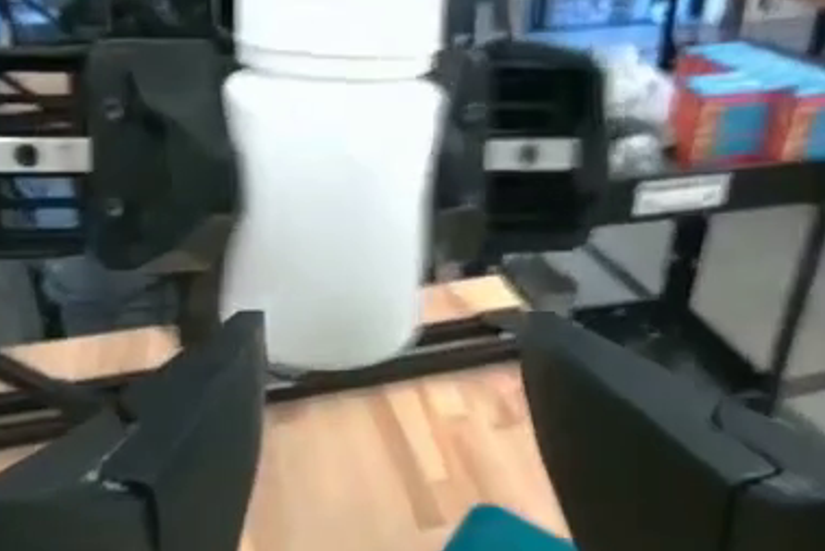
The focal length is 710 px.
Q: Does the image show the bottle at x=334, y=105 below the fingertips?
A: no
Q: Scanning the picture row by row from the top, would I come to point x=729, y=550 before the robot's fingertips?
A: no
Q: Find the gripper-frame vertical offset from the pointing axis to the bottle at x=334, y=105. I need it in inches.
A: up by 1.4
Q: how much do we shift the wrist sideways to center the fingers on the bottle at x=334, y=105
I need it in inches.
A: left by 0.5
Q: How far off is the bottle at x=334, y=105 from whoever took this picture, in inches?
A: 4.4
